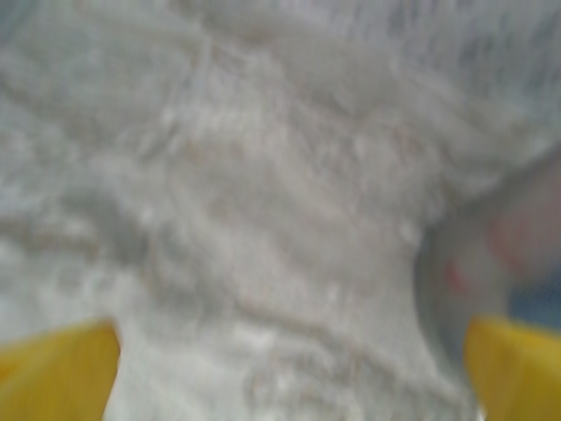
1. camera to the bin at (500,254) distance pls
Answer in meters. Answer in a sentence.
The bin at (500,254) sits 0.257 metres from the camera.
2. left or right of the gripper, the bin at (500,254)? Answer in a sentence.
Compared with the jaws, the bin at (500,254) is off to the right.
